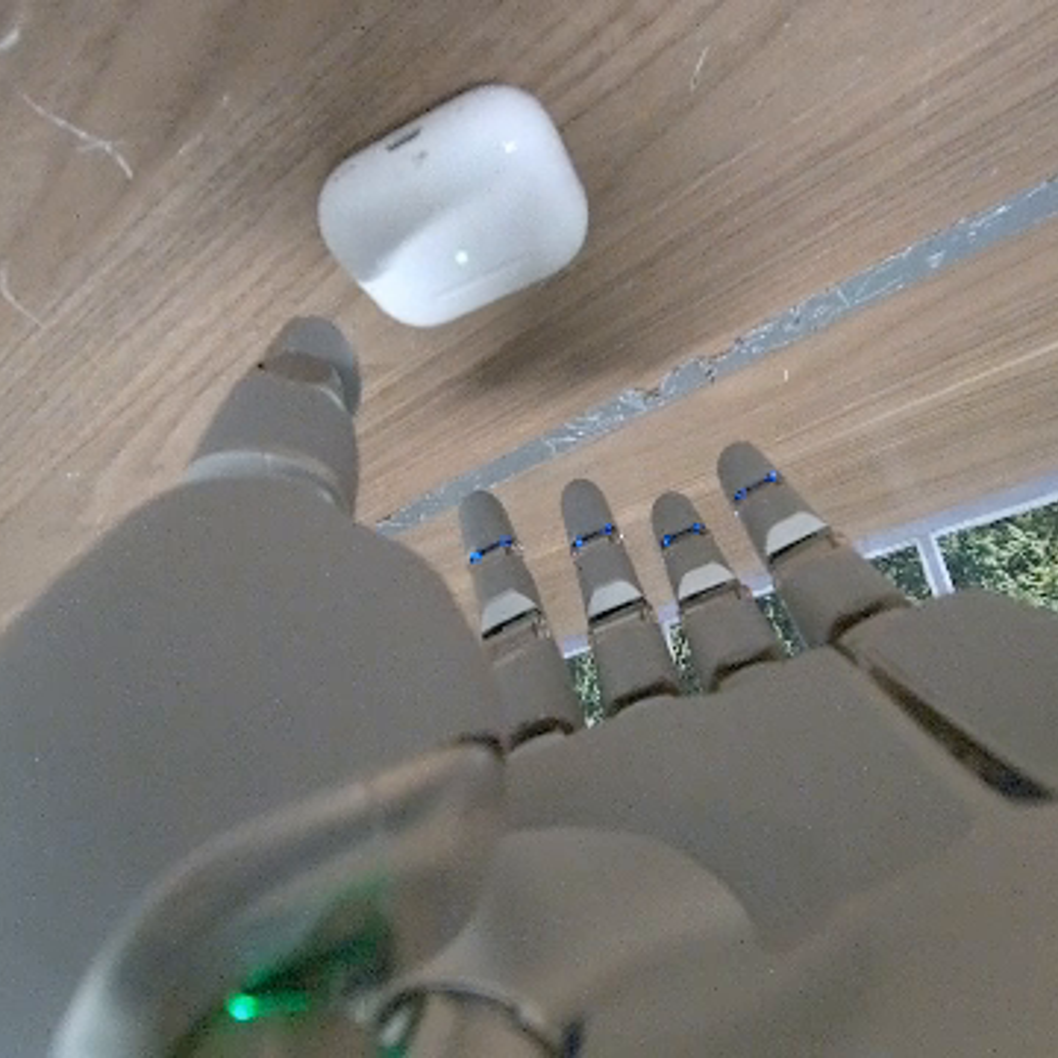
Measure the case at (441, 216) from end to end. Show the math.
True span ≈ 5.6 cm
Opposite edges: (343, 266), (569, 153)
Span in the image = √((569 − 343)² + (266 − 153)²) = 253 px
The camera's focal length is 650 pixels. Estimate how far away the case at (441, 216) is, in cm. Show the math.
Distance from the camera = focal length × true span ÷ span in the image = 650 × 5.6 ÷ 253 = 14.4 cm
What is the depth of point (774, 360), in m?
0.249
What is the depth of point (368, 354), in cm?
20.7
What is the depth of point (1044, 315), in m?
0.253
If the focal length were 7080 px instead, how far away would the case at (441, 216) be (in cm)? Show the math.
Distance from the camera = focal length × true span ÷ span in the image = 7080 × 5.6 ÷ 253 = 156.7 cm
